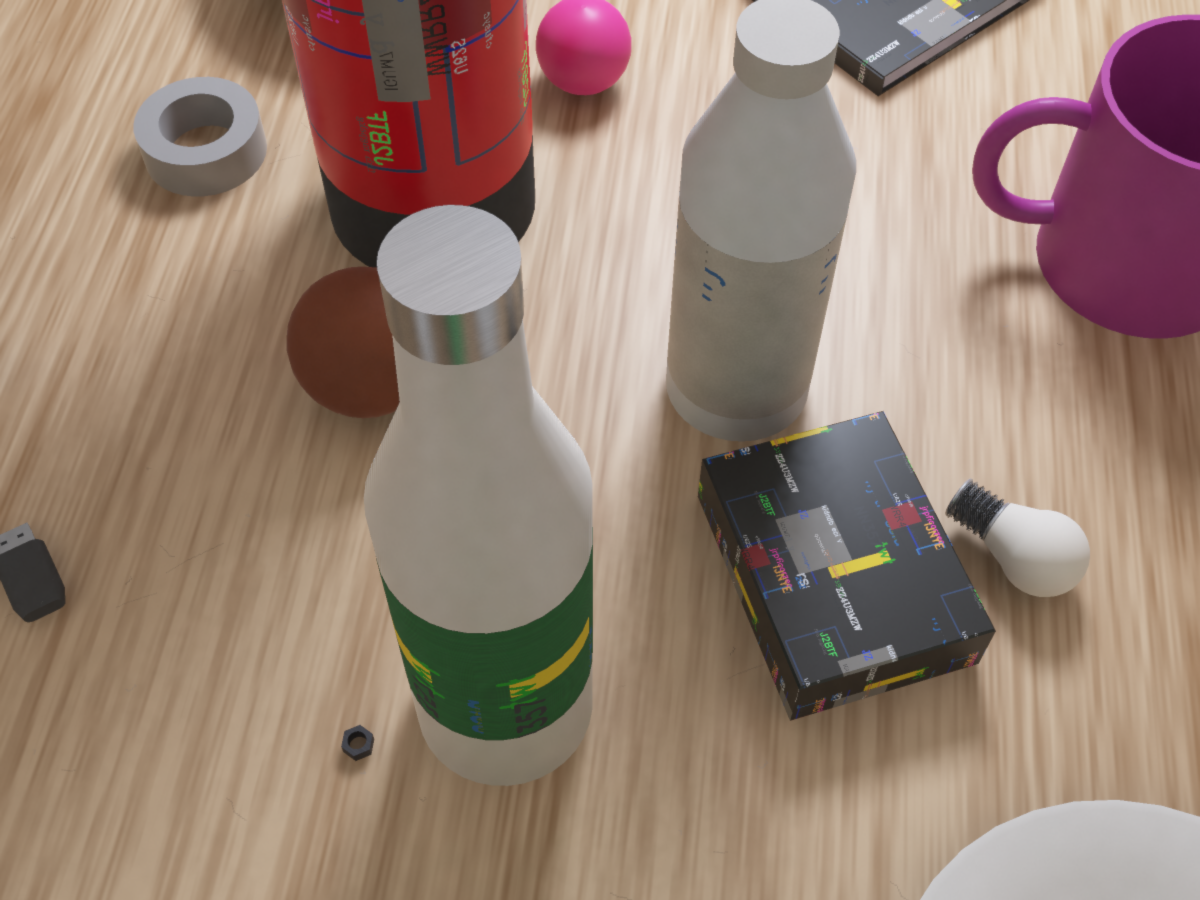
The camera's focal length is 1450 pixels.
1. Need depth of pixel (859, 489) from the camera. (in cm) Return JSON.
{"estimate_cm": 51.0}
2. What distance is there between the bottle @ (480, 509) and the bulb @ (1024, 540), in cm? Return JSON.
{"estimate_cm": 23.3}
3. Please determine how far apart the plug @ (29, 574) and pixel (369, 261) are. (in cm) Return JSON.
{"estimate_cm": 18.3}
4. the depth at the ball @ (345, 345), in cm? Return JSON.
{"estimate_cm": 51.5}
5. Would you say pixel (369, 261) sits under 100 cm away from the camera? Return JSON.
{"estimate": true}
